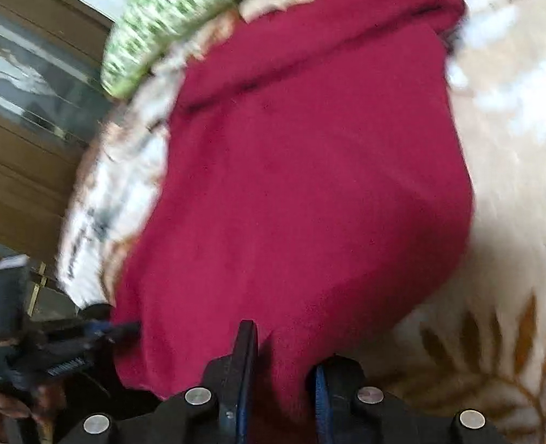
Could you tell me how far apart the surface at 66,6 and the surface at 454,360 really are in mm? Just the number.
1589
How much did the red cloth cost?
I can't tell its price from the photo.
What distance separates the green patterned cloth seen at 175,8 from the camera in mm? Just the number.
578
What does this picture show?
A black gripper is pinching a dark red piece of cloth that lies over a pale, leaf-patterned fabric surface.
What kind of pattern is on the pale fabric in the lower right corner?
It has a brown leaf pattern.
